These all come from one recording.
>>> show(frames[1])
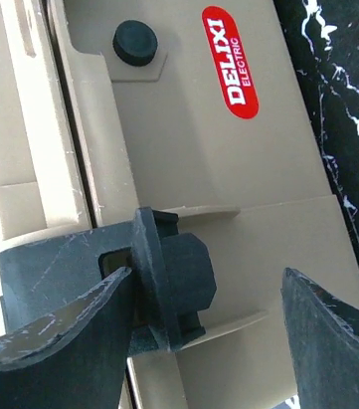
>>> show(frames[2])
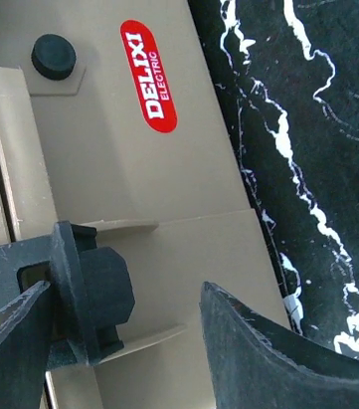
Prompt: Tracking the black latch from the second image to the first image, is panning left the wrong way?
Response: yes

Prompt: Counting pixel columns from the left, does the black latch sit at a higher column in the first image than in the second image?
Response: yes

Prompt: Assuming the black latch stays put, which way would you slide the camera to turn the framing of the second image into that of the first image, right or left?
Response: left

